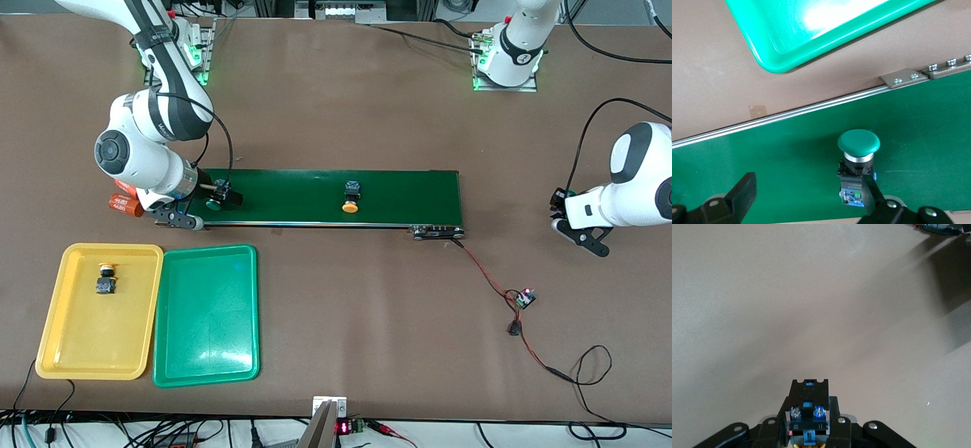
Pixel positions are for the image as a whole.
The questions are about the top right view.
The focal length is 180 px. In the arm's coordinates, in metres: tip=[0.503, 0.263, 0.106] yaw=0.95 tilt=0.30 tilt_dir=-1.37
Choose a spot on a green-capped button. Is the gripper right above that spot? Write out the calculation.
Green-capped button: pixel (857, 159)
Where the gripper would land: (820, 153)
Offset right in the picture ≈ 0.041 m
Offset up in the picture ≈ 0.017 m, after correcting for the viewing angle (in raw pixels, the point is below the landing spot)
Picture right, in the arm's axes = (cos(yaw), sin(yaw)) = (cos(0.95), sin(0.95)) = (0.582, 0.813)
Picture up, in the arm's axes = (-sin(yaw), cos(yaw)) = (-0.813, 0.582)
Move = offset right · picture right + offset up · picture up = 0.041 · (0.582, 0.813) + 0.017 · (-0.813, 0.582) = (0.010, 0.043) m
Goal = tip + move = (0.503, 0.263) + (0.010, 0.043) = (0.513, 0.306) m
Distance to move = √(0.010² + 0.043²) = 0.044 m
Lined up (within 0.02 m)? 0.044 ≥ 0.02, so no
